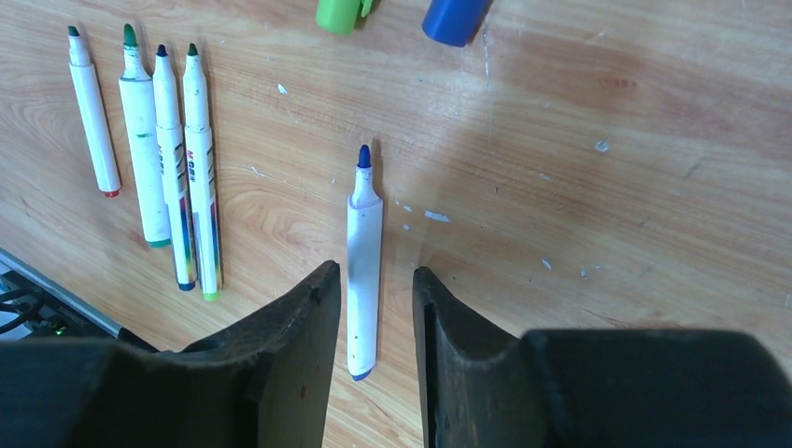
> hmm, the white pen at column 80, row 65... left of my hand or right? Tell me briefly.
left
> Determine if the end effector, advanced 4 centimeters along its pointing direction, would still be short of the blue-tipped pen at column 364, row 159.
Nope
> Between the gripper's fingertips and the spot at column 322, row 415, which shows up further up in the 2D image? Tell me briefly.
The gripper's fingertips are further up in the 2D image.
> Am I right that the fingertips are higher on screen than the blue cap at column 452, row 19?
Nope.
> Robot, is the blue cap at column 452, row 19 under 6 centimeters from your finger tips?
Nope
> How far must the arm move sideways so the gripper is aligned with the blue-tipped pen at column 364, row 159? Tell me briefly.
Roughly 0.3 centimeters to the left for the blue-tipped pen at column 364, row 159.
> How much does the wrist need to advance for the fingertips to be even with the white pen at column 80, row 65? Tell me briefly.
Approximately 8.4 centimeters.
